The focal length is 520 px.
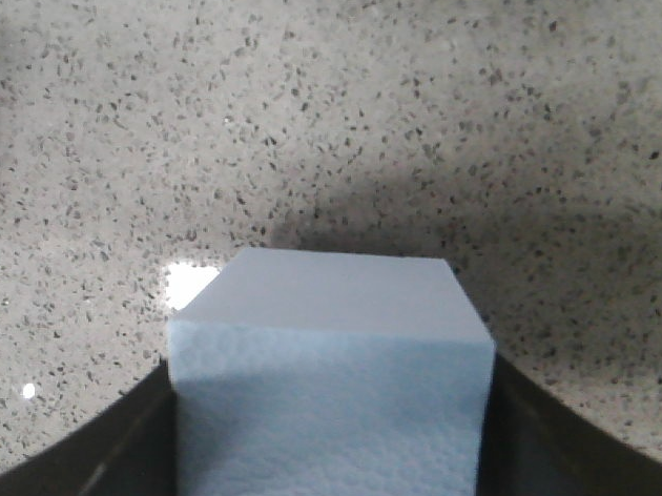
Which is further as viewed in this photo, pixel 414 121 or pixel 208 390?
pixel 414 121

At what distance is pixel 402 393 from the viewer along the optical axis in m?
0.091

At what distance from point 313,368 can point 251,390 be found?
12mm

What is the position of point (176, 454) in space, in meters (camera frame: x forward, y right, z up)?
(0.095, -0.028, -0.037)

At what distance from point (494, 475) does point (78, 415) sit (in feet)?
0.490

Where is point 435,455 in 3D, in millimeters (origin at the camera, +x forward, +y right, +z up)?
(93, 18, -37)

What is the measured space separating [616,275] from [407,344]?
0.095m

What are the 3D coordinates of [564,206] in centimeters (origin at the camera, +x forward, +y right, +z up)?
(15.2, 6.8, 1.2)

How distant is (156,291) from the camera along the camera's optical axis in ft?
0.567

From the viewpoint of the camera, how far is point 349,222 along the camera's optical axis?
16.0 centimetres

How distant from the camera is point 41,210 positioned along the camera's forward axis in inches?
6.82

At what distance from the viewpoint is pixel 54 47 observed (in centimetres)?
16.4

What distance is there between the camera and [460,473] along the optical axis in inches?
3.68

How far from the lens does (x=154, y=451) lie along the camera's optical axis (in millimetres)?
85

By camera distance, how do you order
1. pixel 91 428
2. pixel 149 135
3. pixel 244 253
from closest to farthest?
1. pixel 91 428
2. pixel 244 253
3. pixel 149 135

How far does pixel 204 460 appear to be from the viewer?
0.096 metres

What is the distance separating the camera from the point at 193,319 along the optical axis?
92 mm

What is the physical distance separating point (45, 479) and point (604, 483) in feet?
0.230

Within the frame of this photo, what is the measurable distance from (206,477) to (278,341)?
1.17 inches

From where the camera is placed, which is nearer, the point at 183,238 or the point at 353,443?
the point at 353,443

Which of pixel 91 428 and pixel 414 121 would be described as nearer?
pixel 91 428

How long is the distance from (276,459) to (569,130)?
0.389 feet

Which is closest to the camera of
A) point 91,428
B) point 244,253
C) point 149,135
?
point 91,428
